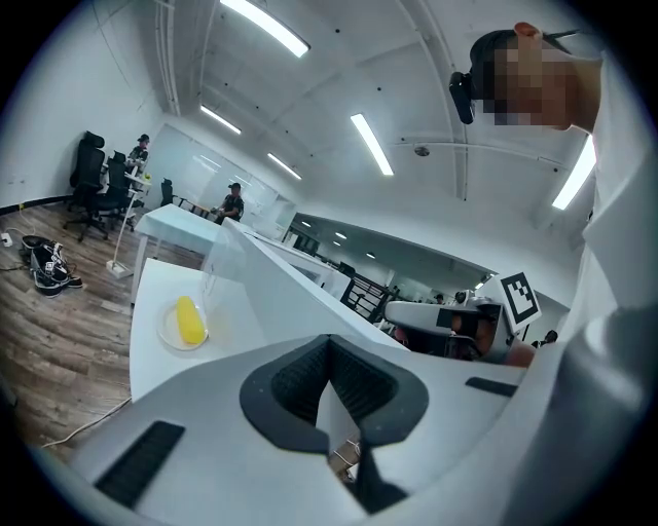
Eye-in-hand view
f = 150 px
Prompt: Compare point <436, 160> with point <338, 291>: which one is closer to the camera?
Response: Point <338, 291> is nearer the lens.

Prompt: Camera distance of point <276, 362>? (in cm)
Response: It's roughly 7 centimetres from the lens.

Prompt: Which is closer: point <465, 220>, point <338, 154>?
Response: Point <465, 220>, it seems.

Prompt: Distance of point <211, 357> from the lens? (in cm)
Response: Somewhere near 25 centimetres.

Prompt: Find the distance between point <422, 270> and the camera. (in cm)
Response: That's 424 centimetres.

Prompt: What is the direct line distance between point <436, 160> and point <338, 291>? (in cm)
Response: Around 330 centimetres.

